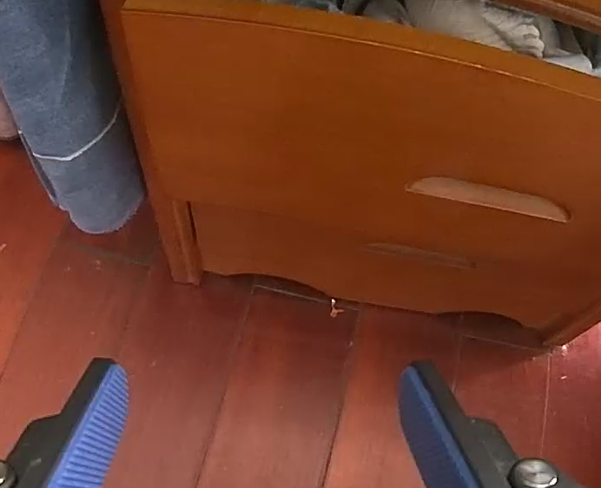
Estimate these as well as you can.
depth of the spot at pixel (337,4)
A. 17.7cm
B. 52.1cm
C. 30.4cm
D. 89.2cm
C.
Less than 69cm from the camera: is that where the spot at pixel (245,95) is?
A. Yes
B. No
A.
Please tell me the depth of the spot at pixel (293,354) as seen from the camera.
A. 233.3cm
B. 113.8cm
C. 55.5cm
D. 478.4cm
C.
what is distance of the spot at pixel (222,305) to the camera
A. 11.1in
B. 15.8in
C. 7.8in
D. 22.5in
D.
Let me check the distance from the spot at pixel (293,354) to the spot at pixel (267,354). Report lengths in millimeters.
27mm
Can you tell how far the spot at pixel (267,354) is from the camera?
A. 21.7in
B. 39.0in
A.
